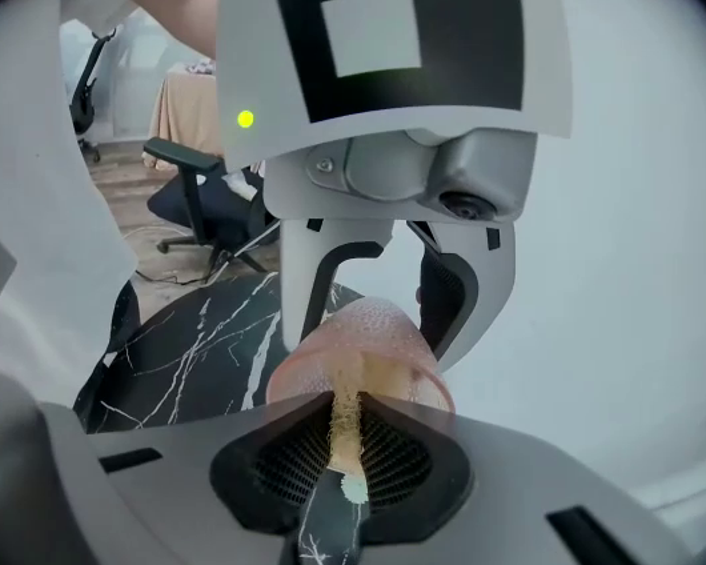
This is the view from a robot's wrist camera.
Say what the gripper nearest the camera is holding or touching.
A thin yellowish brush
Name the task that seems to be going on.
Cleaning a cup with a brush
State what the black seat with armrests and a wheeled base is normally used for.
It is normally used for sitting on, usually at a desk.
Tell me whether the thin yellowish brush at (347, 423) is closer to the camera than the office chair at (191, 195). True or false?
True.
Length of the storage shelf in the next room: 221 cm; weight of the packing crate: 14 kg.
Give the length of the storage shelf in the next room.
The storage shelf in the next room is 221 cm long.
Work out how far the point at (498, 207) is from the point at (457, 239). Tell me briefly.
About 0.041 m, straight-line.
